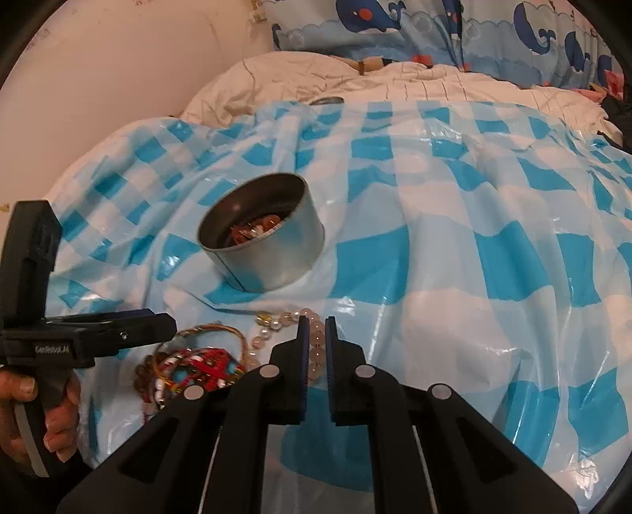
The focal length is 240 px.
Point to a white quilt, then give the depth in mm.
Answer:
(316, 79), 710 mm

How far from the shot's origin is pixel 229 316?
0.179 m

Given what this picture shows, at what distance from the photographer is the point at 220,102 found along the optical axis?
58.7 centimetres

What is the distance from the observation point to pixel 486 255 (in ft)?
0.430

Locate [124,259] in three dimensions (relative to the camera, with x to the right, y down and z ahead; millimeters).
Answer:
(-279, -8, 269)

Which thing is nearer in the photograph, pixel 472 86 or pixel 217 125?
pixel 472 86

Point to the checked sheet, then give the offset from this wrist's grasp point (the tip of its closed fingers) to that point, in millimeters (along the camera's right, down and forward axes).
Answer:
(474, 257), offset (97, -41, 1)

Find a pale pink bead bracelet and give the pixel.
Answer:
[316, 355]

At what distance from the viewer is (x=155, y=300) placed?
211mm

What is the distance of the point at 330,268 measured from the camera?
0.583 feet

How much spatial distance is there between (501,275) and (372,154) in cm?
23.1

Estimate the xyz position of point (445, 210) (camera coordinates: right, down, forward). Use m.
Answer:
(0.092, -0.039, 0.155)

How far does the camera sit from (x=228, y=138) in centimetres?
51.1

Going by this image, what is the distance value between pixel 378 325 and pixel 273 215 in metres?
0.139

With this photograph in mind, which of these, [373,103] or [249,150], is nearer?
[249,150]

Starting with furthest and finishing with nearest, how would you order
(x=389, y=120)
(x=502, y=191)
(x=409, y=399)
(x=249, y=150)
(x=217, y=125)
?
(x=217, y=125) > (x=389, y=120) > (x=249, y=150) > (x=502, y=191) > (x=409, y=399)

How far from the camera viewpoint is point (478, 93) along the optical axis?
40.1 cm

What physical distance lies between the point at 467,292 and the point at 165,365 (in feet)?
0.658

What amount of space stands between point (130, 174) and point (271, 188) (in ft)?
1.155

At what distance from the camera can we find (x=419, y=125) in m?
0.297
